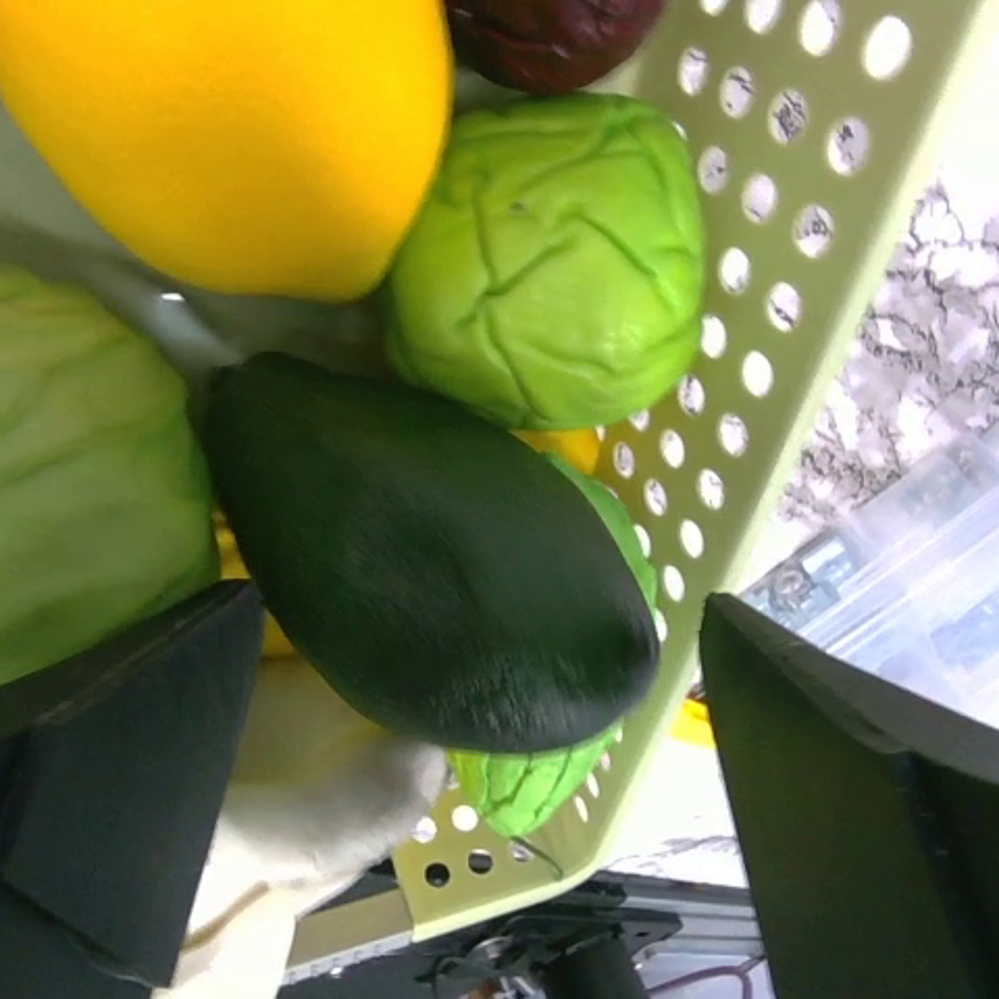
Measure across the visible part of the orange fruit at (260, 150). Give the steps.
Physical span ≈ 5.8 cm
Edge pixels: (40, 150), (440, 150)
Apparent span = 440 − 40 = 400 px
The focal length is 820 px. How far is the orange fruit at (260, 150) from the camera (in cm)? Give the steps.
Distance = focal length × physical span ÷ apparent span = 820 × 5.8 ÷ 400 = 11.9 cm
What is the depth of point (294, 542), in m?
0.13
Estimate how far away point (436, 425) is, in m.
0.14
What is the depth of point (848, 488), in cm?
32.9
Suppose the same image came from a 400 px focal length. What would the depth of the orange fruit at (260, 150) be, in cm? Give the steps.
Distance = focal length × physical span ÷ apparent span = 400 × 5.8 ÷ 400 = 5.8 cm
